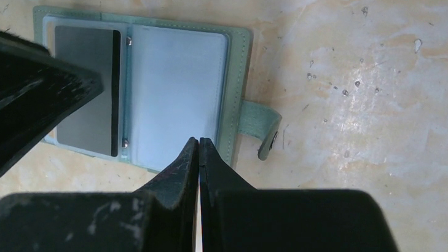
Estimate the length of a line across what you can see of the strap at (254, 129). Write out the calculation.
Actual size ~ 2.4 cm
Endpoints: (238, 125), (276, 136)
Size in the image = sqrt((276 - 238)**2 + (136 - 125)**2) = 40 px
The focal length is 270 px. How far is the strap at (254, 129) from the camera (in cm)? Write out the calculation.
Depth = focal length * actual size / size in the image = 270 * 2.4 / 40 = 16.2 cm
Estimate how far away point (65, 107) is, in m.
0.130
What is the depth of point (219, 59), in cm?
15.5
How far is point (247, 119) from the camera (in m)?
0.162
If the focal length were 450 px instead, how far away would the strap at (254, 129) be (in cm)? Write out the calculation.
Depth = focal length * actual size / size in the image = 450 * 2.4 / 40 = 27.0 cm
